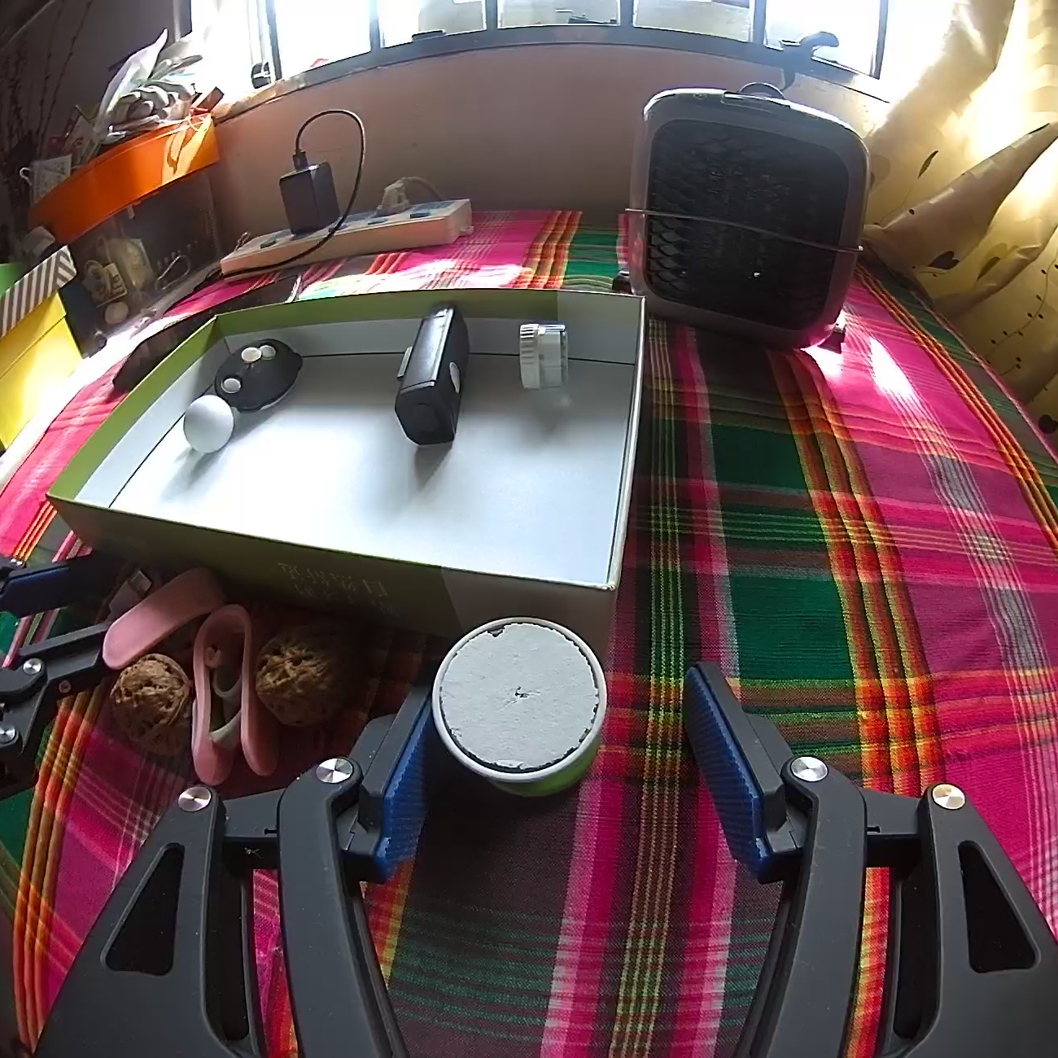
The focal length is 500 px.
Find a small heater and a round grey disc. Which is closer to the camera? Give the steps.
Small heater: pixel (748, 196), depth ≈ 17.7 cm
Round grey disc: pixel (518, 692), depth ≈ 9.3 cm
Compare the depths: 9.3 < 17.7
Answer: round grey disc
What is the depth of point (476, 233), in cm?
37.1
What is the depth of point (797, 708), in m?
0.120
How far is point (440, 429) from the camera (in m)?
0.178
